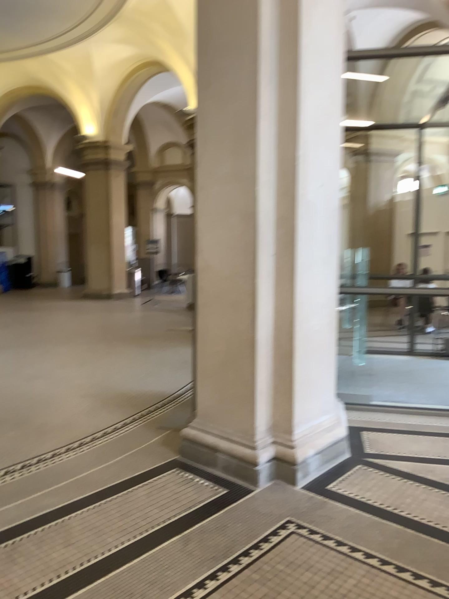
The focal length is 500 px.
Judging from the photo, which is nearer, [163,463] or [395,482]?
[395,482]

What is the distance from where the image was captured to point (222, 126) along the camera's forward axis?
10.7 feet

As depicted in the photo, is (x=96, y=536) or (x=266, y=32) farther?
(x=266, y=32)

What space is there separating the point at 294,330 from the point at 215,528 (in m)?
1.32

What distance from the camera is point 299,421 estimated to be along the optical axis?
11.1 feet

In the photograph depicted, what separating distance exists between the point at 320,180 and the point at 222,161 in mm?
655

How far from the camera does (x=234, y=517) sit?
9.16 feet

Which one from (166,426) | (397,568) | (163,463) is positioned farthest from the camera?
(166,426)

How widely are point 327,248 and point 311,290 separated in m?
0.31

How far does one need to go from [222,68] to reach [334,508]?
2803 mm

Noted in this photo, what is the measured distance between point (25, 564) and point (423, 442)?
2.91 m

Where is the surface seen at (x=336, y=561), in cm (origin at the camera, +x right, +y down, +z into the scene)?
(53, 127, 239)

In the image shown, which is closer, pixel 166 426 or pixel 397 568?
pixel 397 568

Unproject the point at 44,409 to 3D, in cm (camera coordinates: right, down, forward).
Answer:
(-164, 101, 453)

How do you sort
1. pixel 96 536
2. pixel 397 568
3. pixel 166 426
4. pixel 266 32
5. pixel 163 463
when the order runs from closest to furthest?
pixel 397 568, pixel 96 536, pixel 266 32, pixel 163 463, pixel 166 426

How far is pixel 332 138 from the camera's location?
10.8 ft

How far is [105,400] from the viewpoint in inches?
189

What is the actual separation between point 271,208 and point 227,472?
1.75 m

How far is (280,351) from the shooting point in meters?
3.36

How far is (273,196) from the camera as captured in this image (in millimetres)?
3242

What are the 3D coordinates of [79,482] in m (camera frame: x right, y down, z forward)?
(-0.94, 1.18, 3.20)

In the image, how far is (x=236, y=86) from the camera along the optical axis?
3176 mm

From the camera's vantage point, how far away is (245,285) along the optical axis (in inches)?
127
